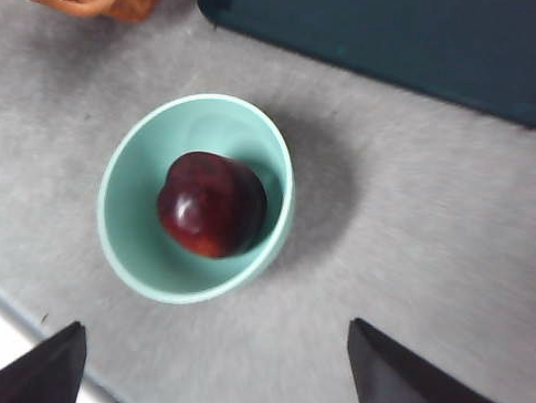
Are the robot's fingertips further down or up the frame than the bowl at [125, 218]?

down

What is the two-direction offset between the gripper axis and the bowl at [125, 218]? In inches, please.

2.3 in to the left; 1.7 in down

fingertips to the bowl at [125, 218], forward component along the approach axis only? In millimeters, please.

approximately 190 mm

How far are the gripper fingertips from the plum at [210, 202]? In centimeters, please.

approximately 14.5 cm

